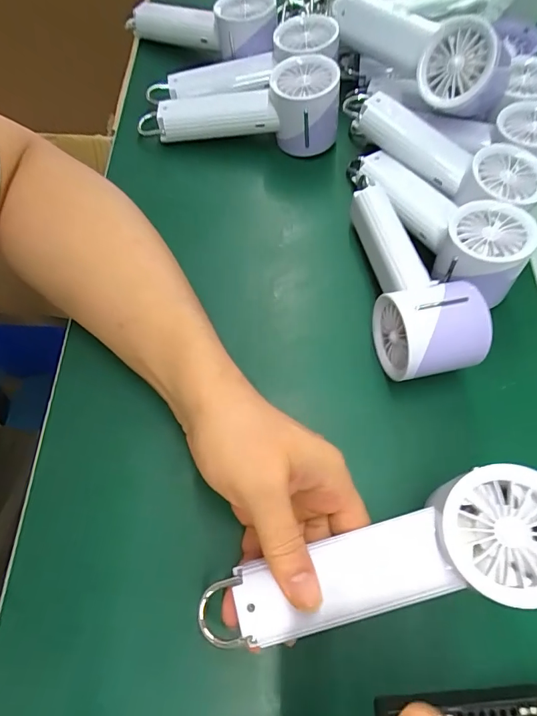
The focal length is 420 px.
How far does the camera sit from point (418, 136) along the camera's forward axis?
40.7cm

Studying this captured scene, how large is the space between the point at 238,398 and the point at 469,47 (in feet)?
1.12

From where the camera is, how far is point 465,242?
1.019 ft

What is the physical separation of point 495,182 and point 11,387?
117.7cm

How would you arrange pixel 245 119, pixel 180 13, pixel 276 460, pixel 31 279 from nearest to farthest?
pixel 276 460
pixel 31 279
pixel 245 119
pixel 180 13

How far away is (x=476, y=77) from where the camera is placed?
1.147ft

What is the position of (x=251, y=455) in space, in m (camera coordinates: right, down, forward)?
(-0.009, 0.049, 0.211)

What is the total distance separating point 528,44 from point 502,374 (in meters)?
0.34

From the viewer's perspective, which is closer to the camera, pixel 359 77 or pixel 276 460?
pixel 276 460

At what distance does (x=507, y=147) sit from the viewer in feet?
1.13

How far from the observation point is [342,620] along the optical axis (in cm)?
21.0

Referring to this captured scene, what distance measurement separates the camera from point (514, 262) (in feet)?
0.97

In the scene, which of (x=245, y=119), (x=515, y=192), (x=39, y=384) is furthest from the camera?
(x=39, y=384)

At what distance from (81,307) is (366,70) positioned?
36.2 centimetres

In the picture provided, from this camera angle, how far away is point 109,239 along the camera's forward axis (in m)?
0.28

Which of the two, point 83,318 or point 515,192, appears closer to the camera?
point 83,318

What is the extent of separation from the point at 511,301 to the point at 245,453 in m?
0.26

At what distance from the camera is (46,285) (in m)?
0.30

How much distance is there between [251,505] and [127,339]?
0.14 metres

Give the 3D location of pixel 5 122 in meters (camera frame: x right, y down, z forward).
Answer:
(-0.194, -0.173, 0.316)

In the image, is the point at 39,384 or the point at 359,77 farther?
the point at 39,384

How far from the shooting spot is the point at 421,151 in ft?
1.34

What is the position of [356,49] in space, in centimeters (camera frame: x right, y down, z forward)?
(8.9, -31.0, 43.0)
